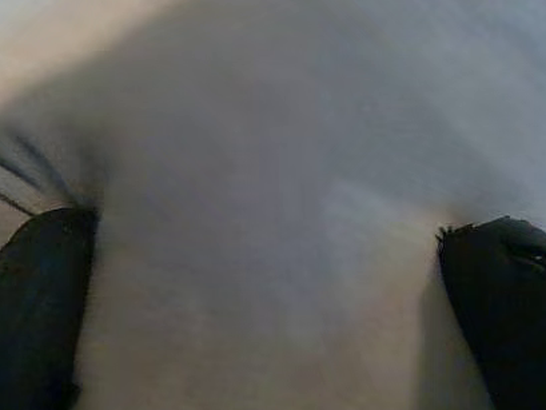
[request] What's the distance to pixel (178, 265) from the camera position in cm?
[reply] approx. 8.8 centimeters
[request] What's the distance to the grey pillow @ (273, 215) from the camera position in cm?
[reply] approx. 9.5 centimeters
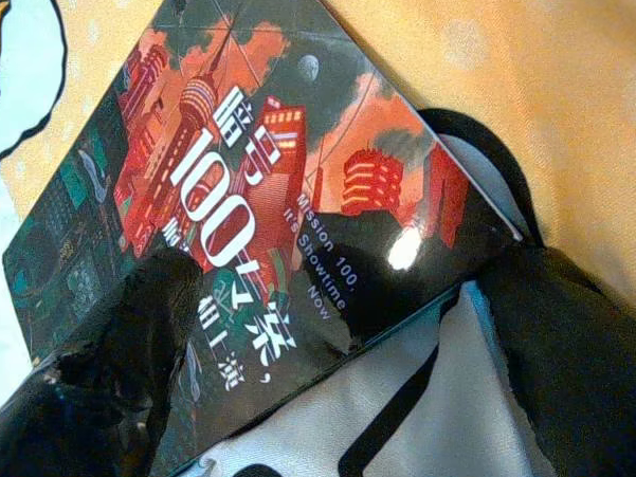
[request] What's the distance to the book @ (261, 196) from the camera position in cm?
[reply] approx. 12.5 centimeters
[request] What's the distance to pixel (138, 156) from the camera position in cm?
[reply] approx. 16.0 centimeters
